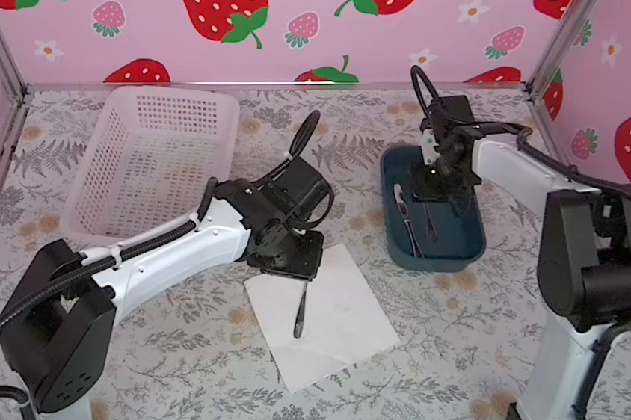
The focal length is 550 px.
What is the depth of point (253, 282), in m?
0.934
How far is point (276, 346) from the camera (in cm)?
87.2
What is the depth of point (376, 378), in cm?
84.2
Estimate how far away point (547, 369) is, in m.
0.614
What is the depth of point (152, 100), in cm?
110.4
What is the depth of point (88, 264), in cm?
48.3
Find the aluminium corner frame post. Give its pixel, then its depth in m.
(11, 48), 1.194 m
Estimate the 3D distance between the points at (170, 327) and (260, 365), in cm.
15.9
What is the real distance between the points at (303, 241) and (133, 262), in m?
0.325
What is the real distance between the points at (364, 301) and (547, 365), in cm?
33.9
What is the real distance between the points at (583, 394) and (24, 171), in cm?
98.5
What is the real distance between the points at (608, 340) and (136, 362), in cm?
64.1
